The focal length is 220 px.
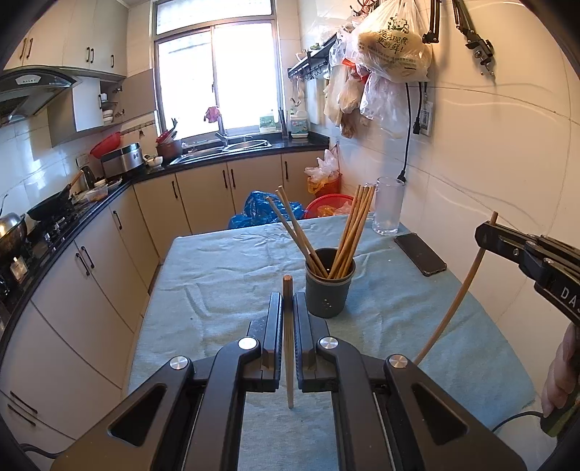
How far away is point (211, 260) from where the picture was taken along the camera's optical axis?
1.770ft

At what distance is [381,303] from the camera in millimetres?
398

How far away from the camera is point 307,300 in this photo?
392 millimetres

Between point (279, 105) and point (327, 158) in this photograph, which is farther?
point (279, 105)

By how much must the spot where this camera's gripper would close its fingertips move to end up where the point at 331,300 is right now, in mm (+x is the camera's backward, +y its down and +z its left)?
(-222, 61, -71)

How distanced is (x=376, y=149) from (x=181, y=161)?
1.292m

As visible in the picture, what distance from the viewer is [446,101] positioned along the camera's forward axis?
42.9 centimetres

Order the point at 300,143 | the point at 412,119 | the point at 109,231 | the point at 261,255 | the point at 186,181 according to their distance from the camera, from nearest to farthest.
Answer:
the point at 261,255
the point at 412,119
the point at 109,231
the point at 186,181
the point at 300,143

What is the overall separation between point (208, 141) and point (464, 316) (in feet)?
6.791

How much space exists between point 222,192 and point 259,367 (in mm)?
1521

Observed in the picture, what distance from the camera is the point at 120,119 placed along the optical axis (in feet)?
4.474

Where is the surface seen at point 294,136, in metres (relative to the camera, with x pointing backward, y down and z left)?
(-1.751, -0.898, -0.052)

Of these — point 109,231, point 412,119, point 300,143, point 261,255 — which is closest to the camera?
point 261,255

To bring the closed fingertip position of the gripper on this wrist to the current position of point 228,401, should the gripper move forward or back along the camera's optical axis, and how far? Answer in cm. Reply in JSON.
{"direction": "back", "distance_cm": 8.4}

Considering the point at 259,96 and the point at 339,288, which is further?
the point at 259,96

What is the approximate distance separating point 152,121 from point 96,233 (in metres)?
1.229

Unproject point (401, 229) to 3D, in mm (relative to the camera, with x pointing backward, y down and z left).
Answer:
(-614, -38, -345)

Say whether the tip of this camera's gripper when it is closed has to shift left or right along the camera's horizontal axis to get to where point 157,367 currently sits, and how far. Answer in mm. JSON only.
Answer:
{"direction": "left", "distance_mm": 220}

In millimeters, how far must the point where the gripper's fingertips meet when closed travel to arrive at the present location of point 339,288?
226

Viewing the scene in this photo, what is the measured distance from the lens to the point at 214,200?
58.60 inches

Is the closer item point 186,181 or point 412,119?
point 412,119

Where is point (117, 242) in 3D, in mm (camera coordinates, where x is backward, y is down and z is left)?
(-1046, 4, 1018)

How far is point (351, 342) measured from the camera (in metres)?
0.333

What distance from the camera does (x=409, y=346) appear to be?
307 mm

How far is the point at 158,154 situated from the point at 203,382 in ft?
6.298

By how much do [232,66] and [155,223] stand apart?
1507 millimetres

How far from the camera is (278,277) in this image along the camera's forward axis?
18.90 inches
